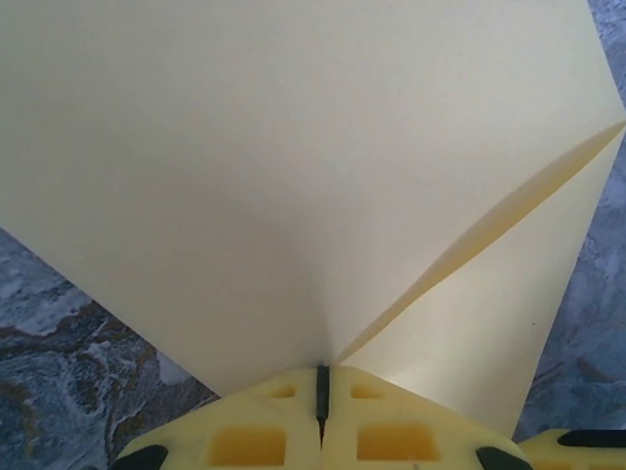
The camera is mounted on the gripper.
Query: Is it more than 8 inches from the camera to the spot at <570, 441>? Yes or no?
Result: No
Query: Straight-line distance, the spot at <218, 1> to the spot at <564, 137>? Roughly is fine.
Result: 3 inches
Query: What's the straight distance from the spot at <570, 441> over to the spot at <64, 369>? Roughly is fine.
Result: 5 inches
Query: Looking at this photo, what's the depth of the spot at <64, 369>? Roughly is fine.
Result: 3 inches
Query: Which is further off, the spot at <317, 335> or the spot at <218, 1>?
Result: The spot at <317, 335>
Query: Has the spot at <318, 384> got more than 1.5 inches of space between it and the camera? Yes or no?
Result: Yes
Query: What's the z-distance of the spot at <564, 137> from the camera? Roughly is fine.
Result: 4 inches
